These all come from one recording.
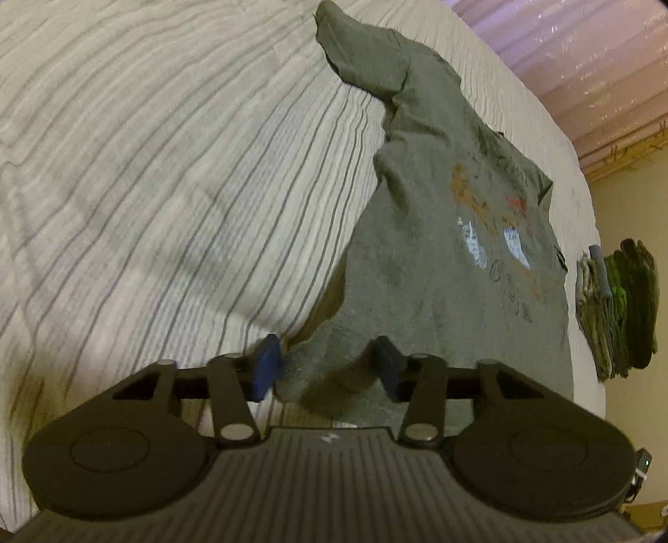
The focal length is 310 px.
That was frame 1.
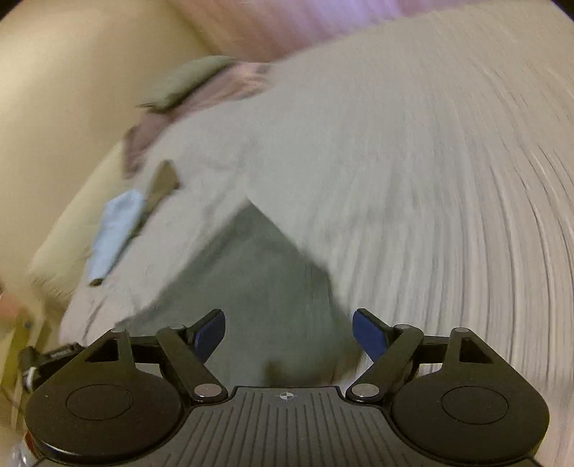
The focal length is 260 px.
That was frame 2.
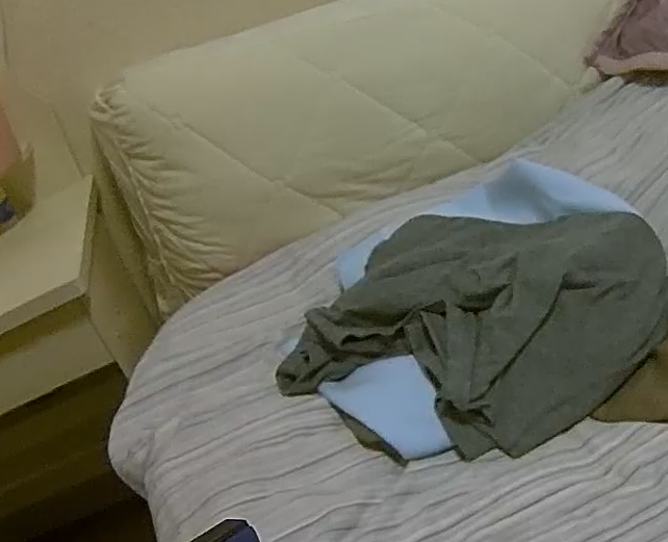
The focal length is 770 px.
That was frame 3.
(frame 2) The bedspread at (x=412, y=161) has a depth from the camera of 27 cm.
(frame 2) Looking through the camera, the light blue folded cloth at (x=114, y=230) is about 68 cm away.
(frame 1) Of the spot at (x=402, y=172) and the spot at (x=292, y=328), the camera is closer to the spot at (x=292, y=328).
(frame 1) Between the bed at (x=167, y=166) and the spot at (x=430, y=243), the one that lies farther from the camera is the spot at (x=430, y=243).
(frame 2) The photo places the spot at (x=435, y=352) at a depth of 8 cm.
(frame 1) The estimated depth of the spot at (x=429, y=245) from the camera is 22 cm.
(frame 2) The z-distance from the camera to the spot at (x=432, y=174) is 25 cm.
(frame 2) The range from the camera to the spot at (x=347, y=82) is 52 cm.
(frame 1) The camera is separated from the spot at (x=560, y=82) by 112 cm.
